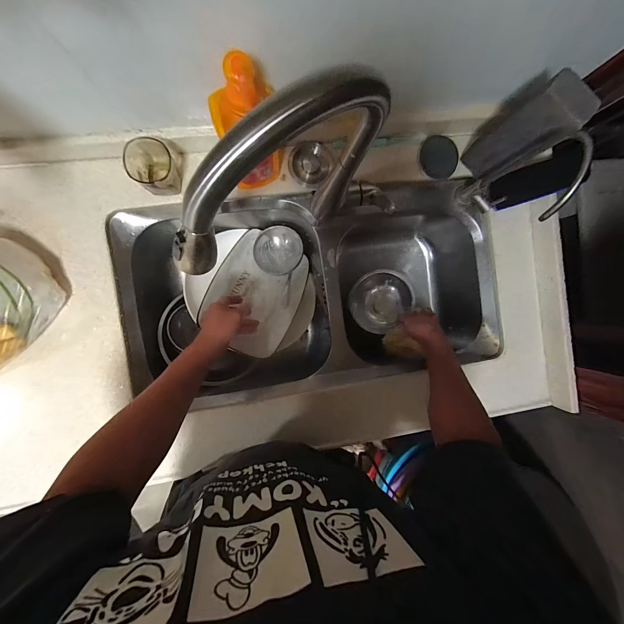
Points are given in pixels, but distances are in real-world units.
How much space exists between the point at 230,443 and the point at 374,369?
0.327 meters

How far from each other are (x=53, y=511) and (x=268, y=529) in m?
0.196

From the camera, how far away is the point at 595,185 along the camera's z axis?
1.075 metres

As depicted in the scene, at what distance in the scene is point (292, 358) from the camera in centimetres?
71.5

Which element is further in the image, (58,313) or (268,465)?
(58,313)

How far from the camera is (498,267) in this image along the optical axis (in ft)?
2.095

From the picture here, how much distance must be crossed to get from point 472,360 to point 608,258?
2.573ft

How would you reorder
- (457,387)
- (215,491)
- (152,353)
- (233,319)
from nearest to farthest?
(215,491) < (457,387) < (233,319) < (152,353)

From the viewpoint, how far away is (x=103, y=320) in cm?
53.7

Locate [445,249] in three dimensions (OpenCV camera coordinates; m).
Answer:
(0.339, -0.159, 0.743)

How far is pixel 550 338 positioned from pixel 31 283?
38.49 inches

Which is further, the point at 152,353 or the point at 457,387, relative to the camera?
the point at 152,353

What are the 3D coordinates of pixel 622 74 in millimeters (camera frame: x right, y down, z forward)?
(533, -407, 504)

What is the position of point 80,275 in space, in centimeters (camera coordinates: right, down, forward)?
(-42.0, -6.7, 53.2)

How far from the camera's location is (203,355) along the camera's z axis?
43.8 cm

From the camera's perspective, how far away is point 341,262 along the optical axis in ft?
2.477

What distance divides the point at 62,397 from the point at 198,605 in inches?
20.03

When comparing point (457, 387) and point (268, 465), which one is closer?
point (268, 465)

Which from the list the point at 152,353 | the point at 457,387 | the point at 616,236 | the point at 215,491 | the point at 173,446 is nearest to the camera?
the point at 215,491

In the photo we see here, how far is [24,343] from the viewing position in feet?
1.594

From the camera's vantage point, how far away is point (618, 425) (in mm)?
560

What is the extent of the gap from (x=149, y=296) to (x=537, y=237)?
833 mm
